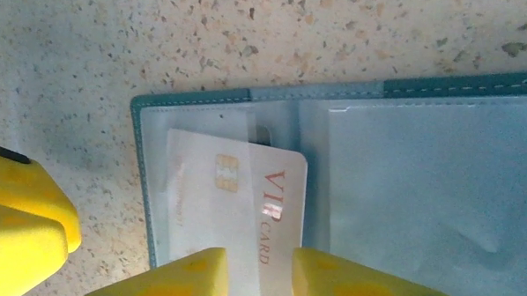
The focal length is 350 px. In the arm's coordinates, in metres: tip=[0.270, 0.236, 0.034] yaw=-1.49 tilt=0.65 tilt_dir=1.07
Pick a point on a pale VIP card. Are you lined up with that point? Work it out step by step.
Pale VIP card: at (235, 204)
Spot straight below the gripper: (283, 245)
Error right in the image ≈ -0.019 m
Error up in the image ≈ 0.010 m
Image right, in the arm's axes = (cos(yaw), sin(yaw)) = (cos(-1.49), sin(-1.49)) = (0.081, -0.997)
Image up, in the arm's axes = (-sin(yaw), cos(yaw)) = (0.997, 0.081)
Move = error right * image right + error up * image up = -0.019 * (0.081, -0.997) + 0.010 * (0.997, 0.081) = (0.008, 0.020) m
Goal = tip + move = (0.270, 0.236) + (0.008, 0.020) = (0.278, 0.256) m
Distance to move = sqrt(0.008^2 + 0.020^2) = 0.022 m
Lined up (within 0.02 m)? 0.022 >= 0.02, so no
